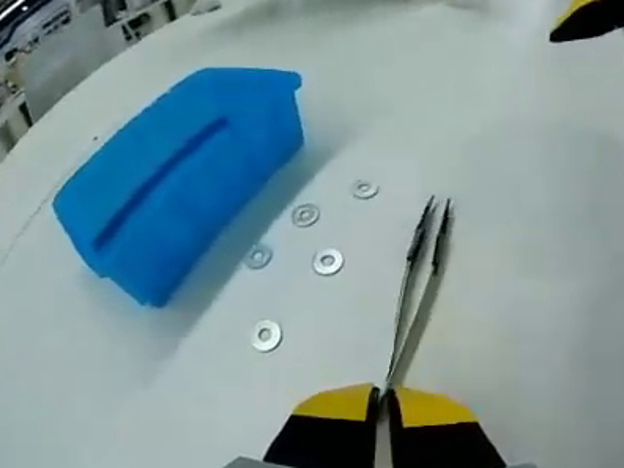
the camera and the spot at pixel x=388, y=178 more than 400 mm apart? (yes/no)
no
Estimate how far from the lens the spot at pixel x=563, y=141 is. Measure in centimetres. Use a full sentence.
The camera is separated from the spot at pixel x=563, y=141 by 19.2 cm.
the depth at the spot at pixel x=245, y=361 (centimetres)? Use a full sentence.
In camera coordinates, the spot at pixel x=245, y=361 has a depth of 15.5 cm.
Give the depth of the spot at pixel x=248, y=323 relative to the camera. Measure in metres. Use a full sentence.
From the lens, the spot at pixel x=248, y=323 is about 0.167 m away.
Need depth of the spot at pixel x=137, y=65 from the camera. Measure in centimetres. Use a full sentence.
In this image, the depth of the spot at pixel x=137, y=65 is roughly 56.0 cm.
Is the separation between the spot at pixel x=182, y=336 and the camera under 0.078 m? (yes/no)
no
